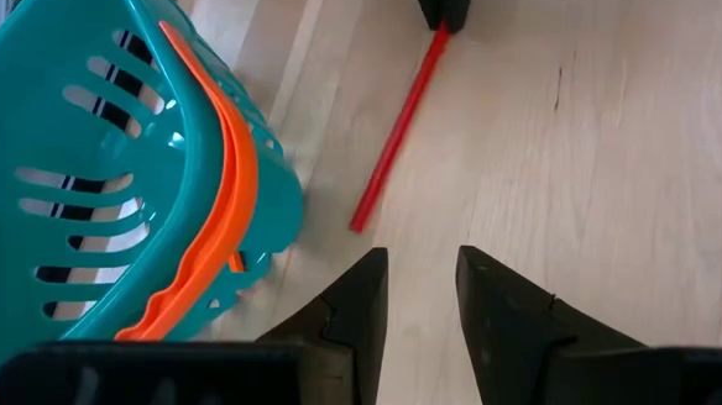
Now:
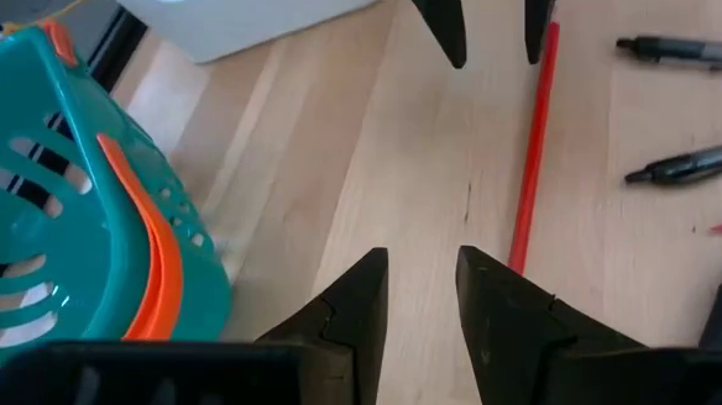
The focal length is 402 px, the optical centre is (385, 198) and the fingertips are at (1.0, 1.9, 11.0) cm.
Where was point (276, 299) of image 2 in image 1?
[343, 210]
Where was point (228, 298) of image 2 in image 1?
[300, 204]
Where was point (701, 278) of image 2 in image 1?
out of view
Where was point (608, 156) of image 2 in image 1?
out of view
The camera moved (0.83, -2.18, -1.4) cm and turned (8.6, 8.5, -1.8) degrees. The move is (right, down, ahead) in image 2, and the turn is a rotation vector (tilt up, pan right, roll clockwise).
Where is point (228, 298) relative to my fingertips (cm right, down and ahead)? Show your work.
In image 1: (300, 204)
Lens distortion: small
Corrected for the turn = (300, 204) rotated by (-8.6, -8.5, 1.8) degrees = (232, 263)
Shift in y = 263 - 298 = -35 px
Pixels from centre = 263 - 198 = 65 px
Depth = (focal length * move down - pixels from centre * move ahead) / shift = (402 * (-2.18) - 65 * (-1.4)) / (-35) = (-876.36 - (-91)) / (-35) = -785.36 / (-35) = 22.4 cm
Right of the camera = (x - centre x) * depth / focal length = (228 - 385) * 22.4 / 402 = -8.7 cm
Down from the camera = (y - centre y) * depth / focal length = (298 - 198) * 22.4 / 402 = 5.6 cm
Offset = (right, down, depth) - fingertips = (-8.7, 5.6, 22.4) - (1.0, 1.9, 11.0) = (-9.7, 3.7, 11.4) cm
Between the fingers? no
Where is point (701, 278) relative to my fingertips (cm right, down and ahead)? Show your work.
In image 1: out of view, so can't triangulate
Estimated depth ≈ 17.1 cm
Right of the camera ≈ 13.6 cm
Down from the camera ≈ 3.5 cm
Offset = (right, down, depth) - fingertips = (13.6, 3.5, 17.1) - (1.0, 1.9, 11.0) = (12.6, 1.6, 6.1) cm
Between the fingers? no
